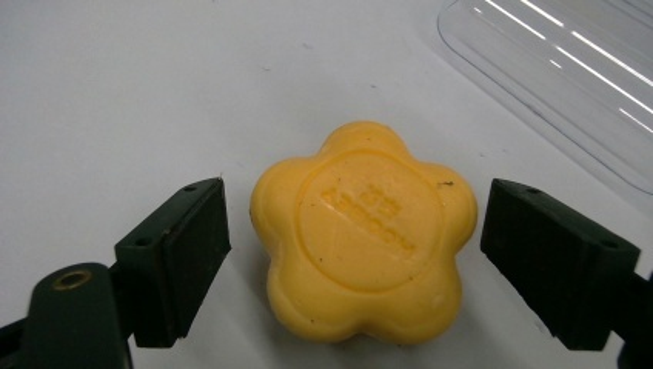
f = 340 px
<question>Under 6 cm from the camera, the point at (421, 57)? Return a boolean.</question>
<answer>False</answer>
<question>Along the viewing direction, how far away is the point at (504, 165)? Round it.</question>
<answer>Looks like 13 cm.</answer>
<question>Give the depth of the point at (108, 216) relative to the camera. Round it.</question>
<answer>Maybe 12 cm.</answer>
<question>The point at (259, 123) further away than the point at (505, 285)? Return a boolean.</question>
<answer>True</answer>
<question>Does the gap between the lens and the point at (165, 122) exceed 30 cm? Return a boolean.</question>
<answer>False</answer>
